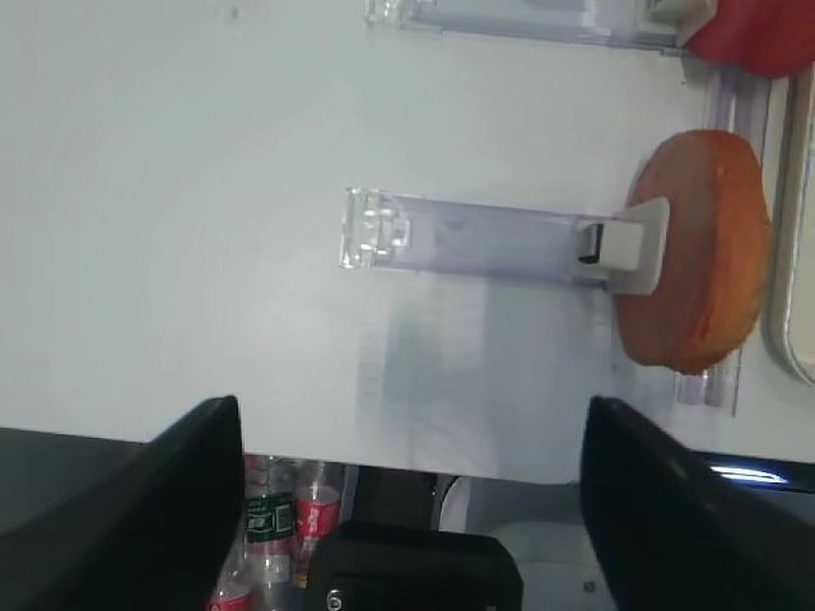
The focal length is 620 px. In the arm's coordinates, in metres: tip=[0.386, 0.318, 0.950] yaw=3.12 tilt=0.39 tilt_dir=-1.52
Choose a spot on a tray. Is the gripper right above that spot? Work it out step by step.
Tray: pixel (791, 318)
Where the gripper would land: (417, 341)
Gap right in the picture ≈ 0.175 m
Gap up in the picture ≈ 0.011 m
Picture right, in the arm's axes = (cos(yaw), sin(yaw)) = (cos(3.12), sin(3.12)) = (-1.000, 0.022)
Picture up, in the arm's axes = (-sin(yaw), cos(yaw)) = (-0.022, -1.000)
Move = gap right × picture right + gap up × picture up = 0.175 × (-1.000, 0.022) + 0.011 × (-0.022, -1.000) = (-0.175, -0.007) m
Goal = tip + move = (0.386, 0.318) + (-0.175, -0.007) = (0.211, 0.311) m
Length of the move = √((-0.175)² + (-0.007)²) = 0.175 m
Lined up (within 0.02 m)? 0.175 ≥ 0.02, so no
